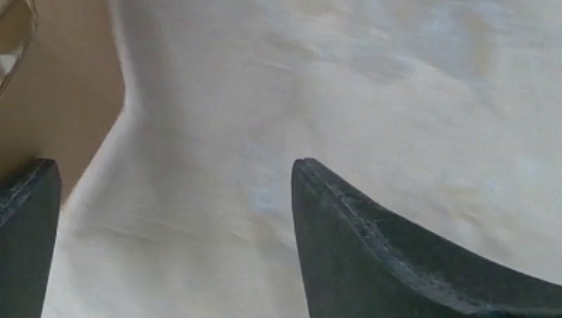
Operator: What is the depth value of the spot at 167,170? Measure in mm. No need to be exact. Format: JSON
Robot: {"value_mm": 199}
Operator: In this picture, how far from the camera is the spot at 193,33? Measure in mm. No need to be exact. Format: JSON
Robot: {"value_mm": 201}
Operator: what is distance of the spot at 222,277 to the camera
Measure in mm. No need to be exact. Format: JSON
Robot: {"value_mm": 199}
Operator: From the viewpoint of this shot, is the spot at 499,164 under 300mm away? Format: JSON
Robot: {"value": true}
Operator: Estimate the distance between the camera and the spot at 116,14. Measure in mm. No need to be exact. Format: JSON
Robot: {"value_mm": 199}
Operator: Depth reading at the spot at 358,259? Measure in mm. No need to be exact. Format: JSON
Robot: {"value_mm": 99}
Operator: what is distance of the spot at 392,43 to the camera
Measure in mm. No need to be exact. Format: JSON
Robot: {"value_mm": 206}
